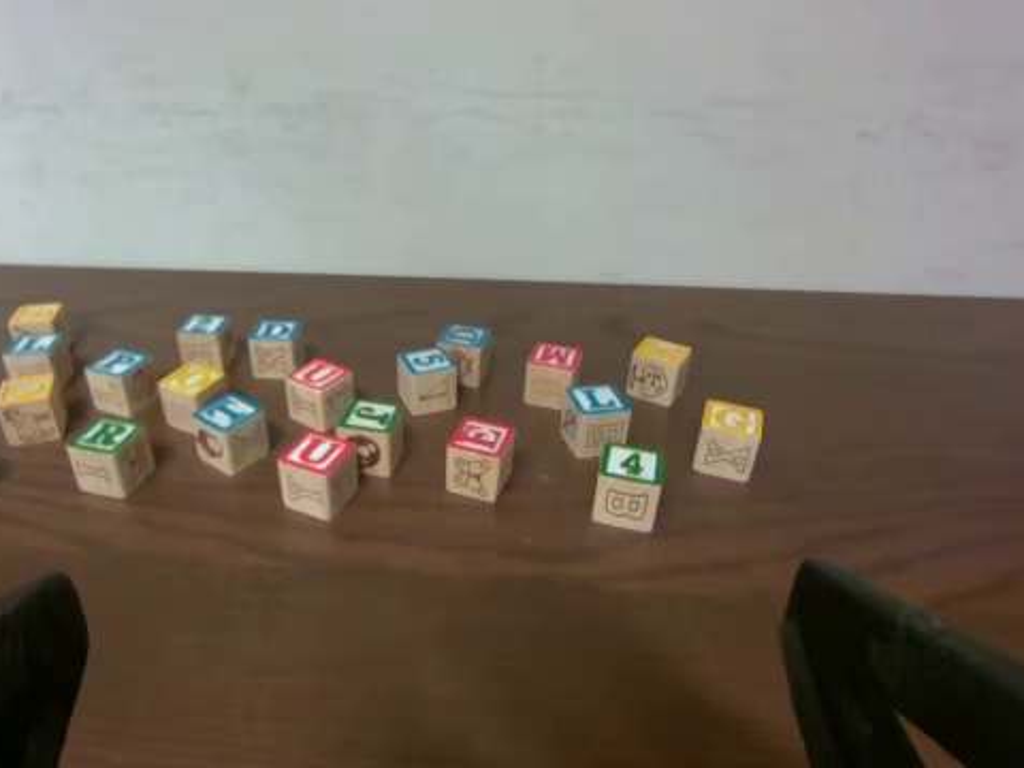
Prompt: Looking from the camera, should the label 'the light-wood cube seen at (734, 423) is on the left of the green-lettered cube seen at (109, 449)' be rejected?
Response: yes

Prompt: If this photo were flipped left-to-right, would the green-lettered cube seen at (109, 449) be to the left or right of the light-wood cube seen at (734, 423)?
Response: right

